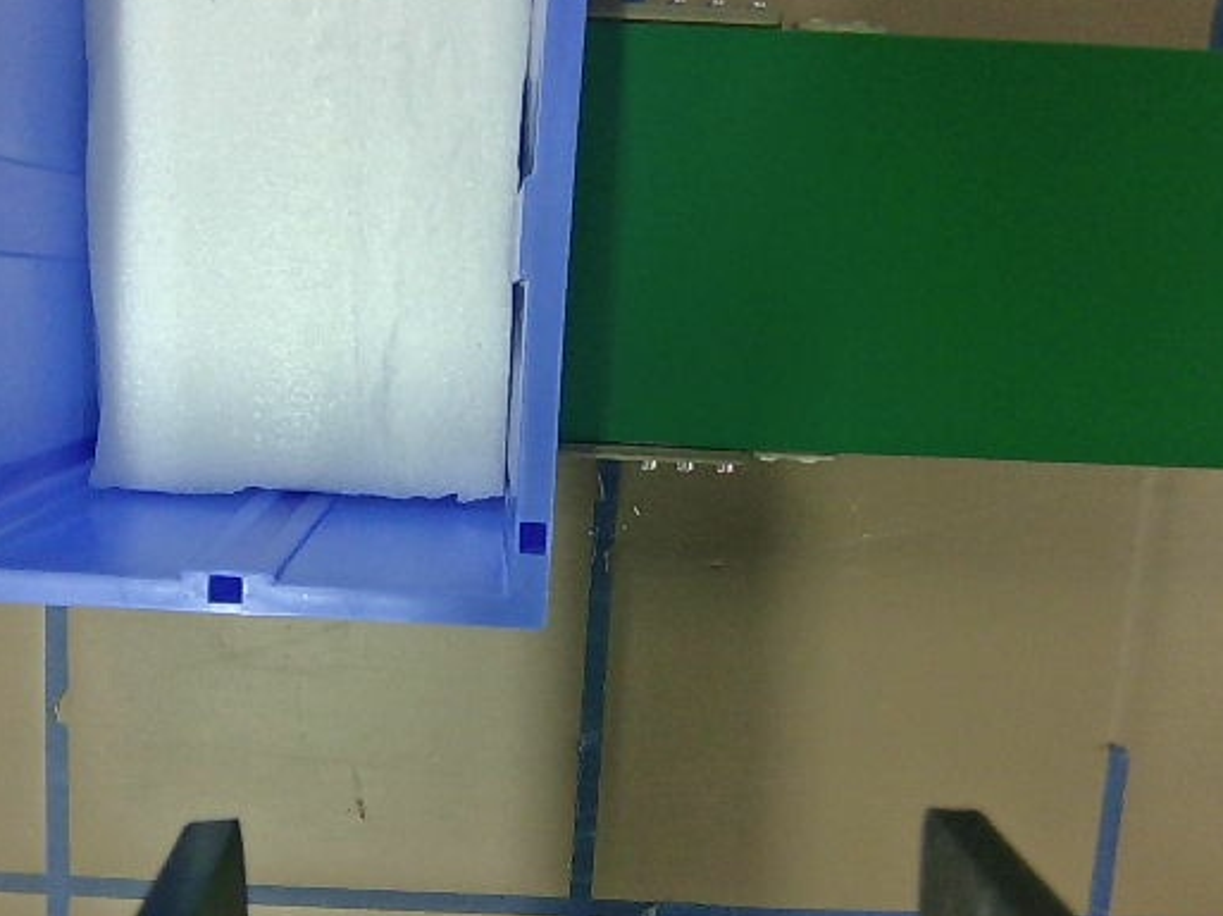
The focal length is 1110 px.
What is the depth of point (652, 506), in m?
0.482
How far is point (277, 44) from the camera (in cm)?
42.4
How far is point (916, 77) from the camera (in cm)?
38.8
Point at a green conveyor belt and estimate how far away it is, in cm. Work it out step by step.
Position in the image: (854, 244)
Edge pixels: (902, 454), (918, 39)
Span in pixels = sqrt((918 - 902)^2 + (454 - 39)^2) = 415 px
Physical span: about 14.6 cm
Distance = focal length * physical span / span in pixels = 1110 * 14.6 / 415 = 39.1 cm
